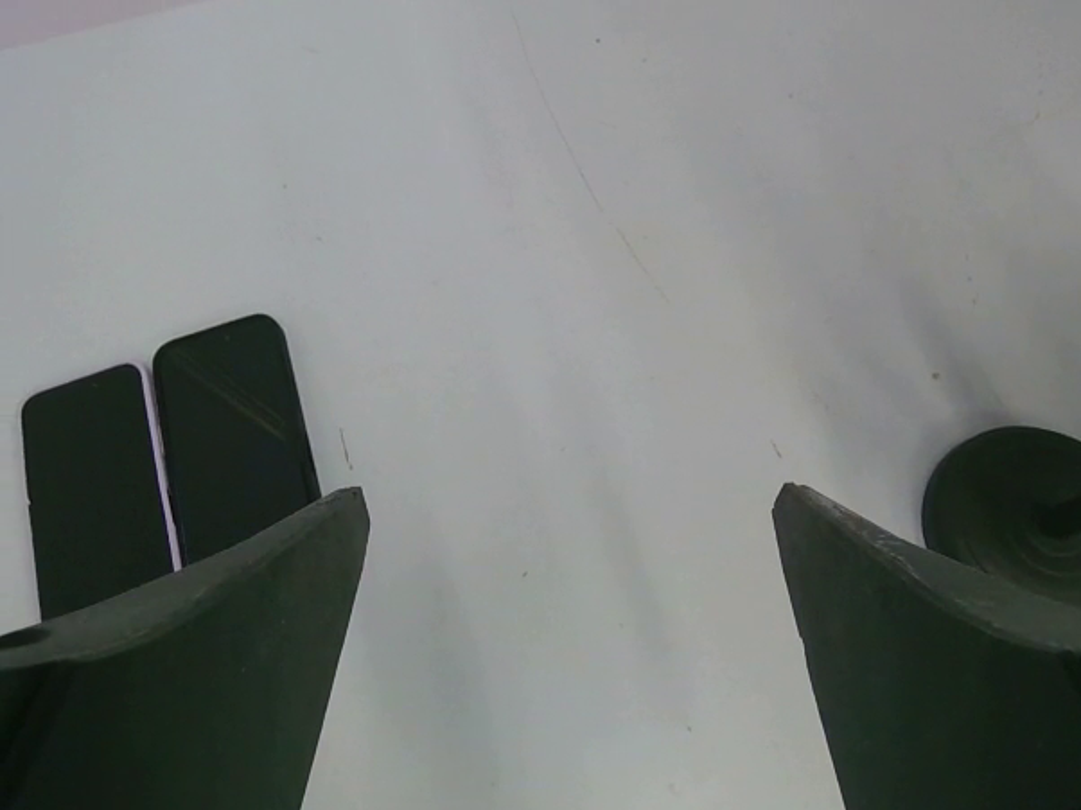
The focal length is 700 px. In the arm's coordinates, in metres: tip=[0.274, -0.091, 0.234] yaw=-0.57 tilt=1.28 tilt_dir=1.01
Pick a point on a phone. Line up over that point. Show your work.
Phone: pixel (237, 449)
Going straight down, the gripper lands at: (596, 635)
Offset right in the picture ≈ -0.196 m
Offset up in the picture ≈ 0.100 m
Picture right, in the arm's axes = (cos(yaw), sin(yaw)) = (cos(-0.57), sin(-0.57)) = (0.842, -0.540)
Picture up, in the arm's axes = (-sin(yaw), cos(yaw)) = (0.540, 0.842)
Move = offset right × picture right + offset up × picture up = -0.196 × (0.842, -0.540) + 0.100 × (0.540, 0.842) = (-0.111, 0.190) m
Target = tip + move = (0.274, -0.091) + (-0.111, 0.190) = (0.163, 0.099) m
Distance to move = √((-0.111)² + 0.190²) = 0.220 m
Already lined up (within 0.02 m)? 0.220 ≥ 0.02, so no
